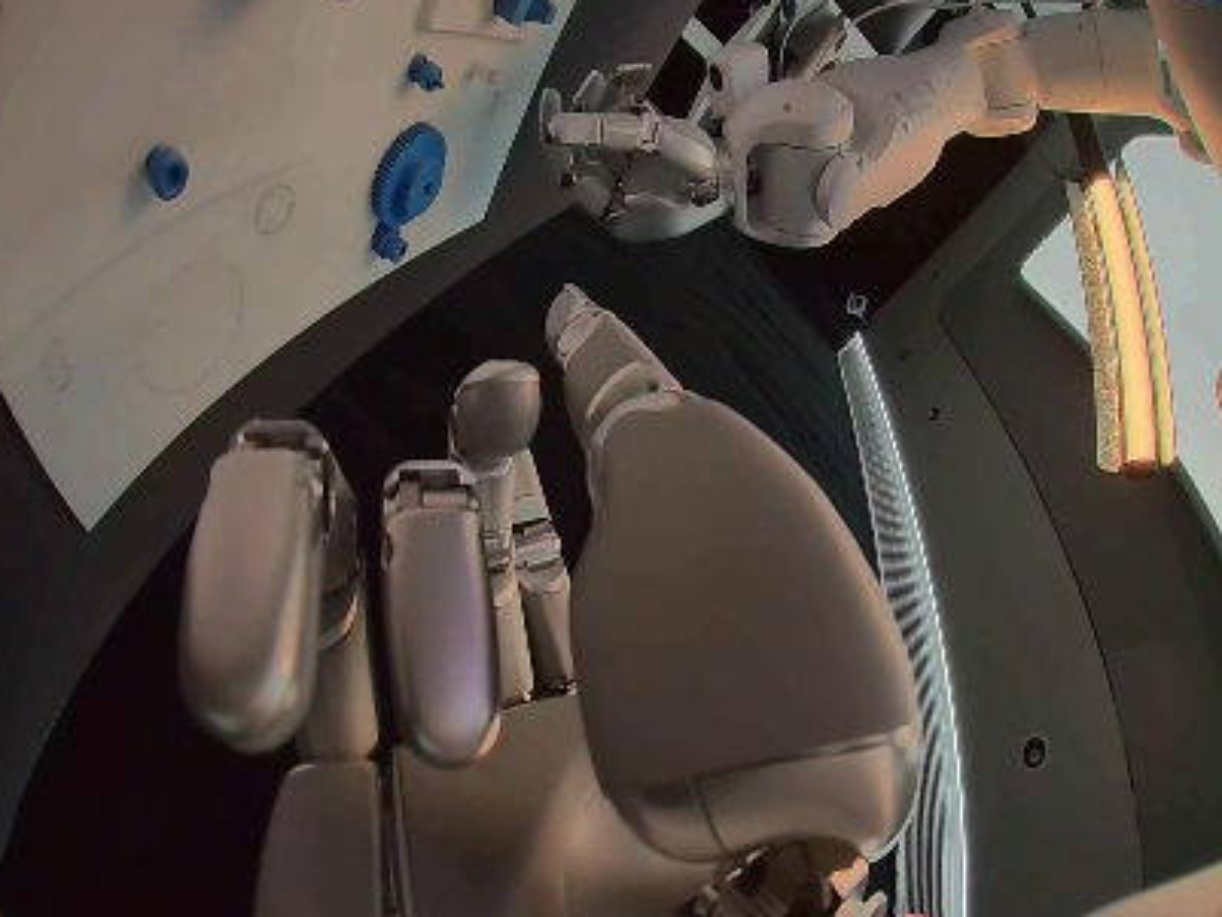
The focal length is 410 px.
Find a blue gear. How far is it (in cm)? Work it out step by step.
Position in the image: (412, 172)
Edge pixels: (387, 223), (433, 130)
Apparent size = sqrt((433 - 387)^2 + (223 - 130)^2) = 104 px
Real size ≈ 5.6 cm
Distance = focal length * real size / apparent size = 410 * 5.6 / 104 = 22.1 cm
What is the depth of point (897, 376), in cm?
217.7
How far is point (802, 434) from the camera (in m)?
1.881
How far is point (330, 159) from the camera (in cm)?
16.7
